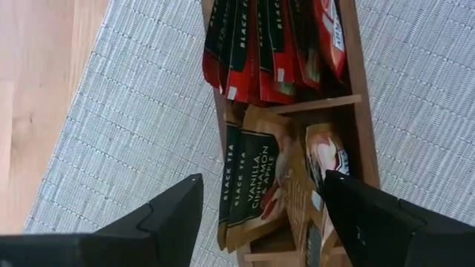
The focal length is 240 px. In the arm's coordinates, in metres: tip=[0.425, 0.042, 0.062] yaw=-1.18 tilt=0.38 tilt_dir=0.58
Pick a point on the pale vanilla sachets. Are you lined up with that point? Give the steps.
Pale vanilla sachets: pixel (249, 182)
Spot straight below the gripper: (261, 178)
Error right in the image: about -0.006 m
Error up in the image: about -0.002 m
Image right, in the arm's axes = (cos(yaw), sin(yaw)) = (cos(-1.18), sin(-1.18)) = (0.381, -0.925)
Image up, in the arm's axes = (-sin(yaw), cos(yaw)) = (0.925, 0.381)
Move = error right * image right + error up * image up = -0.006 * (0.381, -0.925) + (-0.002) * (0.925, 0.381) = (-0.004, 0.005) m
New position = tip + move = (0.425, 0.042) + (-0.004, 0.005) = (0.421, 0.047) m
Length of the move = sqrt((-0.004)^2 + 0.005^2) = 0.006 m
Lined up (within 0.02 m)? 0.006 < 0.02, so yes
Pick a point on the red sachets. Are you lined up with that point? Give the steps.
Red sachets: pixel (260, 52)
Spot straight below the gripper: (261, 178)
Error right in the image: about -0.001 m
Error up in the image: about 0.052 m
Image right, in the arm's axes = (cos(yaw), sin(yaw)) = (cos(-1.18), sin(-1.18)) = (0.381, -0.925)
Image up, in the arm's axes = (-sin(yaw), cos(yaw)) = (0.925, 0.381)
Move = error right * image right + error up * image up = -0.001 * (0.381, -0.925) + 0.052 * (0.925, 0.381) = (0.048, 0.021) m
New position = tip + move = (0.425, 0.042) + (0.048, 0.021) = (0.473, 0.063) m
Length of the move = sqrt(0.048^2 + 0.021^2) = 0.052 m
Lined up (within 0.02 m)? 0.052 >= 0.02, so no
